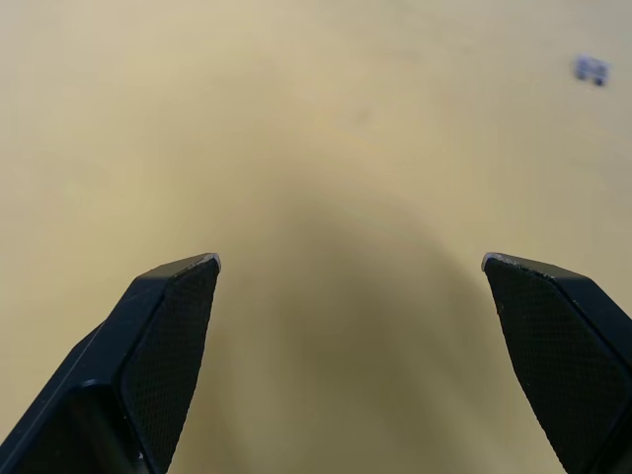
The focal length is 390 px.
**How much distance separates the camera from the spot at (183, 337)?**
roughly 7.7 centimetres

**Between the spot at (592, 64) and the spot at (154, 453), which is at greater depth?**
the spot at (592, 64)

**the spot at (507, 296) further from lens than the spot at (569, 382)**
yes

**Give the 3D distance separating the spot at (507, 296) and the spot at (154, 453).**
roughly 8.1 centimetres

